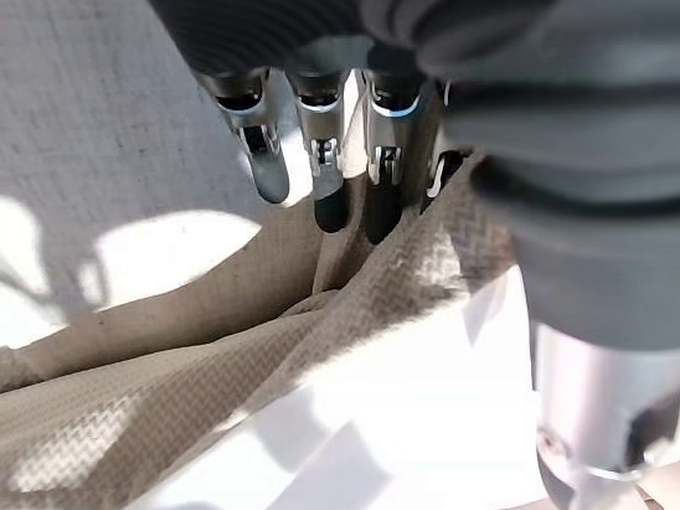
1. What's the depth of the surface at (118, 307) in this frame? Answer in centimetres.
approximately 20.4 centimetres
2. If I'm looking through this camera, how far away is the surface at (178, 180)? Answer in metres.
approximately 0.183 metres
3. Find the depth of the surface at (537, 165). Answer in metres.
approximately 0.063 metres
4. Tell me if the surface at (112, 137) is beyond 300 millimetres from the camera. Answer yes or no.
no
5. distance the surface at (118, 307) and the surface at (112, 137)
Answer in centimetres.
approximately 8.8 centimetres
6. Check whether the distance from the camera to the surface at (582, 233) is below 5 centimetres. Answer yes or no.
no
